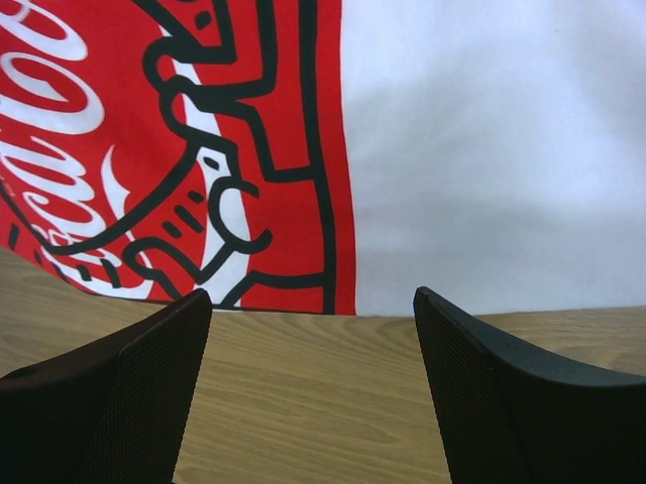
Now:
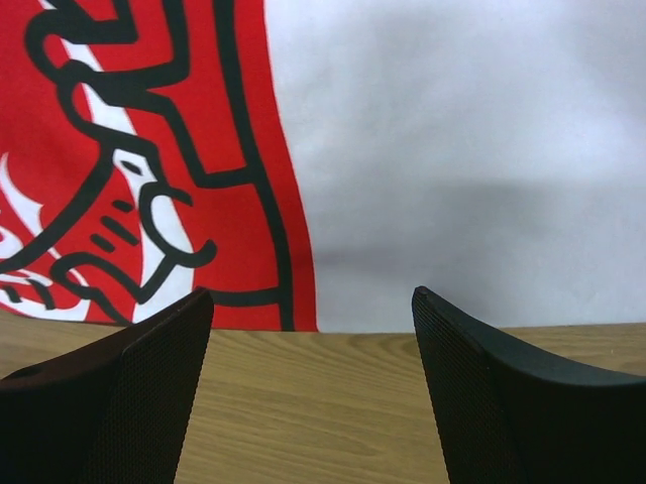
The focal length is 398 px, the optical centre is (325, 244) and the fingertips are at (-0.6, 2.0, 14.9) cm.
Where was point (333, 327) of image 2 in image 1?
[370, 309]
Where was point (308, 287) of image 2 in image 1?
[349, 273]
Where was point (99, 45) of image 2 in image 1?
[202, 65]
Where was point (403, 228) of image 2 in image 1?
[434, 224]
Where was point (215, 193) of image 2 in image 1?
[279, 186]
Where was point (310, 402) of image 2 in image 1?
[336, 389]
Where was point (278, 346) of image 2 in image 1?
[311, 333]
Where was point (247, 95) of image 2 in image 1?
[317, 108]
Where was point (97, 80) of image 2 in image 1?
[195, 91]
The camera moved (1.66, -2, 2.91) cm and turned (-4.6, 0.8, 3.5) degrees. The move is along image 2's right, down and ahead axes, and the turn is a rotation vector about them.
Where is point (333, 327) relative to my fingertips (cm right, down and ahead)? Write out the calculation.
Match in image 1: (370, 309)
Lens distortion: small
Corrected for the turn = (370, 309) rotated by (4.6, -0.8, -3.5) degrees = (367, 274)
Parallax in y = 274 - 327 = -53 px
Pixels from centre = 274 - 244 = 30 px
Depth = (focal length × move down - pixels from centre × move ahead) / parallax = (398 × (-2) - 30 × 2.91) / (-53) = (-796 - 87.3) / (-53) = -883.3 / (-53) = 16.7 cm
Right of the camera = (x - centre x) × depth / focal length = (333 - 325) × 16.7 / 398 = 0.3 cm
Down from the camera = (y - centre y) × depth / focal length = (327 - 244) × 16.7 / 398 = 3.5 cm
Offset = (right, down, depth) - fingertips = (0.3, 3.5, 16.7) - (-0.6, 2.0, 14.9) = (0.9, 1.5, 1.8) cm
Between the fingers? no
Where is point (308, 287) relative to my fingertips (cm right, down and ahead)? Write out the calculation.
Match in image 1: (349, 273)
Lens distortion: small
Corrected for the turn = (349, 273) rotated by (4.6, -0.8, -3.5) degrees = (344, 240)
Parallax in y = 240 - 287 = -47 px
Pixels from centre = 240 - 244 = -4 px
Depth = (focal length × move down - pixels from centre × move ahead) / parallax = (398 × (-2) - (-4) × 2.91) / (-47) = (-796 - (-11.64)) / (-47) = -784.36 / (-47) = 16.7 cm
Right of the camera = (x - centre x) × depth / focal length = (308 - 325) × 16.7 / 398 = -0.7 cm
Down from the camera = (y - centre y) × depth / focal length = (287 - 244) × 16.7 / 398 = 1.8 cm
Offset = (right, down, depth) - fingertips = (-0.7, 1.8, 16.7) - (-0.6, 2.0, 14.9) = (-0.1, -0.2, 1.8) cm
Between the fingers? maybe
